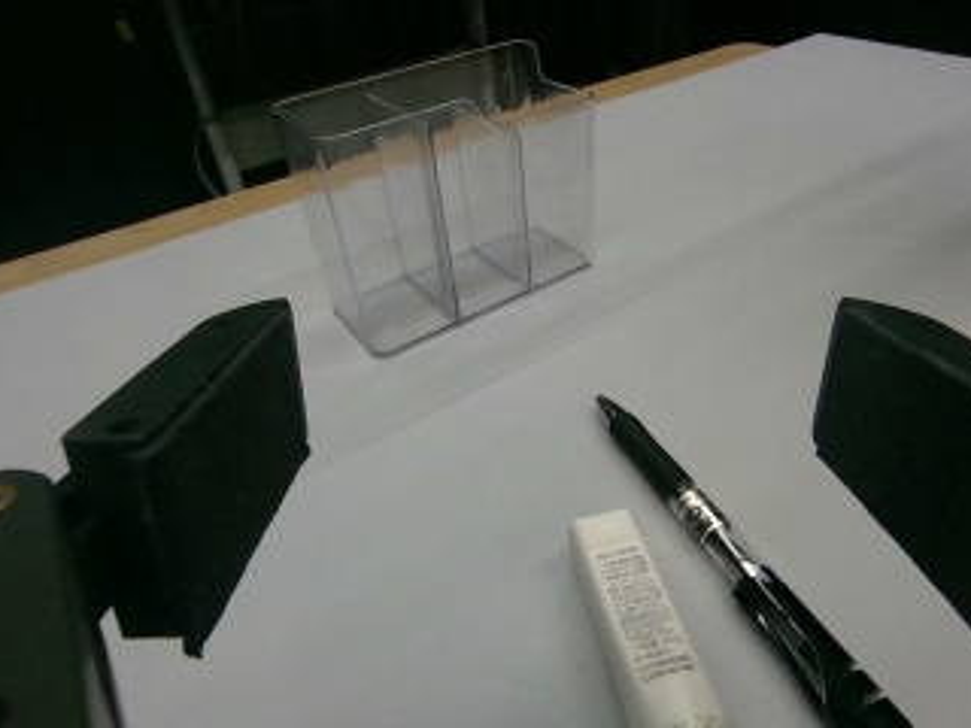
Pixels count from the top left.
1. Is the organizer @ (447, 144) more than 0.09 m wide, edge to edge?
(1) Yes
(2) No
1
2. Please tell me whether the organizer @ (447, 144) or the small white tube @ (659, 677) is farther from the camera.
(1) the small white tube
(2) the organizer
2
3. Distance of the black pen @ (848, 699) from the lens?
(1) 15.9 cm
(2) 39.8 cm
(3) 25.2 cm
1
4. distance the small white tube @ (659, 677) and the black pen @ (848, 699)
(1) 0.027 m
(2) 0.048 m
2
